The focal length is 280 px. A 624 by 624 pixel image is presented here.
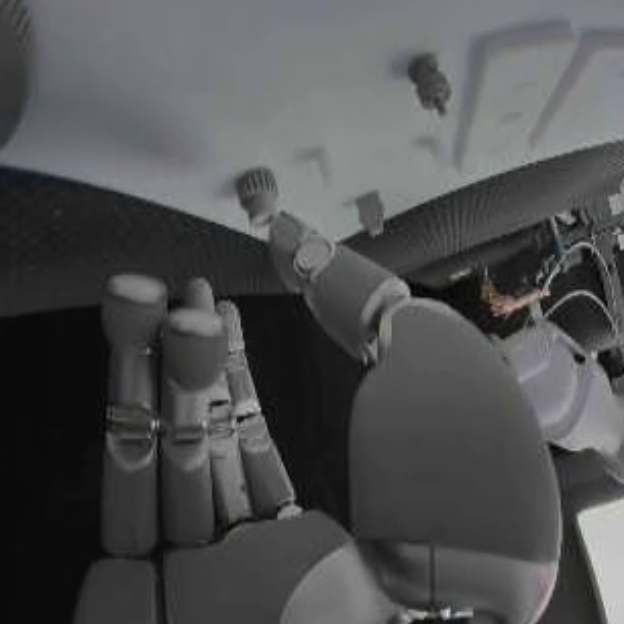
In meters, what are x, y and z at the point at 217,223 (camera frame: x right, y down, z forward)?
(-0.064, -0.050, 0.181)

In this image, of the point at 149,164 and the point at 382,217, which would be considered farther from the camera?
the point at 382,217

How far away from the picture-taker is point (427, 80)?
9.5cm

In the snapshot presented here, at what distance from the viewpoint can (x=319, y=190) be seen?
18.4cm

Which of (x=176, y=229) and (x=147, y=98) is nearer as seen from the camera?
(x=147, y=98)

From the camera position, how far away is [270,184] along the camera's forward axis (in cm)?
14.0

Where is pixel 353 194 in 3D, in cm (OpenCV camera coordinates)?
(3.2, -7.2, 20.4)

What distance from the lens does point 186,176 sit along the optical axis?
0.123 metres

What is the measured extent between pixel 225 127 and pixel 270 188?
3.9 cm

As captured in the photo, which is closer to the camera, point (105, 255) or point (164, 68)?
point (164, 68)

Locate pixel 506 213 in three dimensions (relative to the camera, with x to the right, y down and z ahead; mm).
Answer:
(315, -137, 379)

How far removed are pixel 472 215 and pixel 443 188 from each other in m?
0.161

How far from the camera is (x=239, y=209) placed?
170 mm

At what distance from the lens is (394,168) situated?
0.593ft

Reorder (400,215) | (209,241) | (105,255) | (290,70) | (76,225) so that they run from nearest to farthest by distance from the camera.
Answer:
(290,70) → (76,225) → (105,255) → (209,241) → (400,215)

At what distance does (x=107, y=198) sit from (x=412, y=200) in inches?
9.43

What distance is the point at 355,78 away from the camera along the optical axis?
10.1 centimetres

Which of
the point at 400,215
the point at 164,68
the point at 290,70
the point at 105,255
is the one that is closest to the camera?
the point at 164,68

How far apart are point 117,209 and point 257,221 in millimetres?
78

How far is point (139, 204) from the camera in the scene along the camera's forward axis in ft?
0.424

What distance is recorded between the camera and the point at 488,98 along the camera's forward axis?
115 mm

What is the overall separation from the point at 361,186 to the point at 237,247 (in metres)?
0.112

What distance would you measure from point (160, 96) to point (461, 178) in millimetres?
236
